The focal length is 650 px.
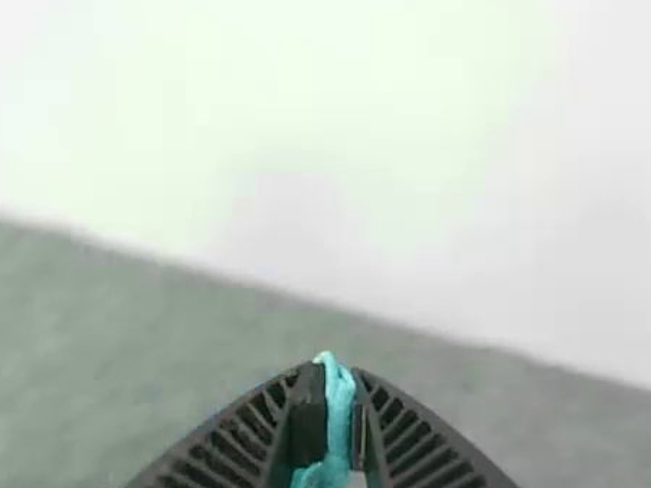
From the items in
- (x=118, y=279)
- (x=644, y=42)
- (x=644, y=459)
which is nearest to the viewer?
(x=644, y=42)

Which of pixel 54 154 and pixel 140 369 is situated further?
pixel 54 154

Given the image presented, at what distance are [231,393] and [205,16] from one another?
268mm

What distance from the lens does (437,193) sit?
20.06 inches

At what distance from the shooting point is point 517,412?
494 mm

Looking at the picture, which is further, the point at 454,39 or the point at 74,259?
the point at 74,259

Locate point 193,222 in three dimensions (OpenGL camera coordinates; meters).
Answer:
(-0.117, 0.019, -0.592)

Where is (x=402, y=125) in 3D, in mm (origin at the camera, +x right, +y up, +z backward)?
(57, 87, -479)

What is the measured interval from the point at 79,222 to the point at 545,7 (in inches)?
16.75

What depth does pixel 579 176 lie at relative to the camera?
0.469m

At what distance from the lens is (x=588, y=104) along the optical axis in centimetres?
43.4

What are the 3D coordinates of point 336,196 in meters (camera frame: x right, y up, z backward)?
(0.009, 0.039, -0.536)

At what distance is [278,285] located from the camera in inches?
22.45

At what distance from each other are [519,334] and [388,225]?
15.2cm

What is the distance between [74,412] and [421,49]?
0.344 m

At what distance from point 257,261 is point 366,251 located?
0.327ft

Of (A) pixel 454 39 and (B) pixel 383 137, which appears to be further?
(B) pixel 383 137

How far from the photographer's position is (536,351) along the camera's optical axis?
1.776ft

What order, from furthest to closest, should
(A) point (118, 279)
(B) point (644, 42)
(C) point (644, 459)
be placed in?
(A) point (118, 279) > (C) point (644, 459) > (B) point (644, 42)

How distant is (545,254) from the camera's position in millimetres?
519

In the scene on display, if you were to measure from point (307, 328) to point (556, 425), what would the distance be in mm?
212

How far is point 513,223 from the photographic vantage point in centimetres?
50.9

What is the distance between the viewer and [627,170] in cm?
45.7
